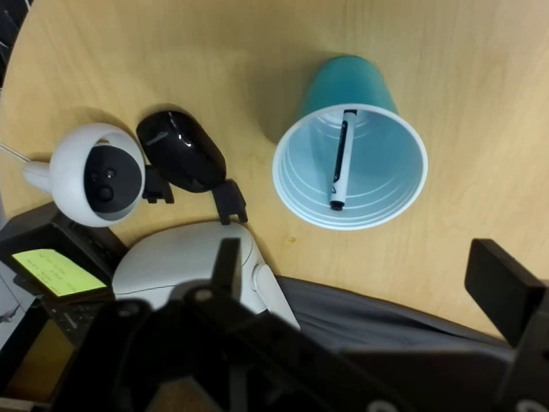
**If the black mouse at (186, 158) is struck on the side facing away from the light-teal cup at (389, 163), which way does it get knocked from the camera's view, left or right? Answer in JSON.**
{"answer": "right"}

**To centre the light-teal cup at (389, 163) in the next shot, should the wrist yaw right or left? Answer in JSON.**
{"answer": "right"}

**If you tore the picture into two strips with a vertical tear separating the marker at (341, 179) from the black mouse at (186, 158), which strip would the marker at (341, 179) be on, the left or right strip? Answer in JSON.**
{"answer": "right"}

